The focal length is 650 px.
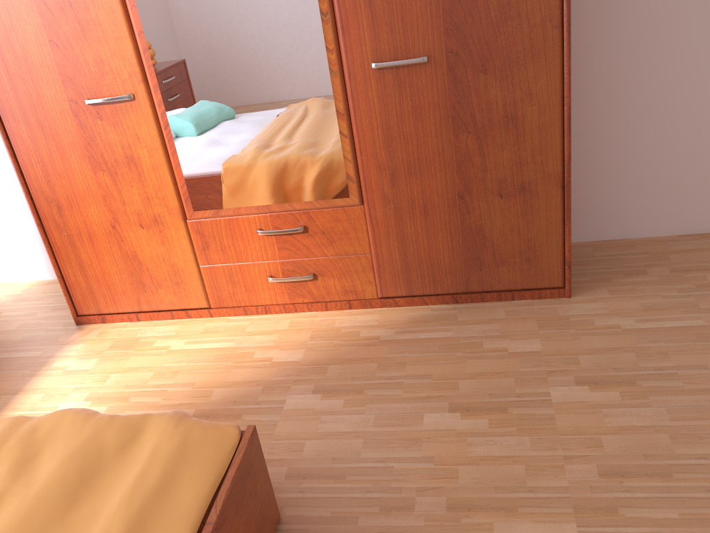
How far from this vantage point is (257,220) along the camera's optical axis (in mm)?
2408

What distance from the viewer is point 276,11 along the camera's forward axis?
2046mm

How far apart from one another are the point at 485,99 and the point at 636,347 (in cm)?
92

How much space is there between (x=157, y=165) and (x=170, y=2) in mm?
567

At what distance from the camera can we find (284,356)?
7.53 feet

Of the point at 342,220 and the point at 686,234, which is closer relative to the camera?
the point at 342,220

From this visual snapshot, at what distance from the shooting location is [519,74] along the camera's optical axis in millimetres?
2032

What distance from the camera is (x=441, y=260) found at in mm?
2366

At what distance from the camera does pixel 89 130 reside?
233cm

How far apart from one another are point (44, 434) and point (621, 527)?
4.42 ft

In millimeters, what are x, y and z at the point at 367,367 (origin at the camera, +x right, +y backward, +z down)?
(41, -2159, 337)

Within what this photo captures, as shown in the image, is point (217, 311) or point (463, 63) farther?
point (217, 311)

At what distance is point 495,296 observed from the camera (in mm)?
2403

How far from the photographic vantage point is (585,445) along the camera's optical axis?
1700 millimetres

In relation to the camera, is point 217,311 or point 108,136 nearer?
point 108,136

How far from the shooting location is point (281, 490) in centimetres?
172

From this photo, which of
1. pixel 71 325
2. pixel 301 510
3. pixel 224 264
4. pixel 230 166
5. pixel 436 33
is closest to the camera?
pixel 301 510

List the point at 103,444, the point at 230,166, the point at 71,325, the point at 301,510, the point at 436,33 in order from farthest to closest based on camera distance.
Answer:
the point at 71,325
the point at 230,166
the point at 436,33
the point at 301,510
the point at 103,444

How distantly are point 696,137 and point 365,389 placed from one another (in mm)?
1618

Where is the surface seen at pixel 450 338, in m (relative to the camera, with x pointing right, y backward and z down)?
(0.33, -2.24, 0.25)

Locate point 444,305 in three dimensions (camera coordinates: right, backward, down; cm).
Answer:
(34, -244, 15)

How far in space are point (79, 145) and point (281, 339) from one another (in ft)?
3.34

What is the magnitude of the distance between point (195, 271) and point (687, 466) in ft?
5.89
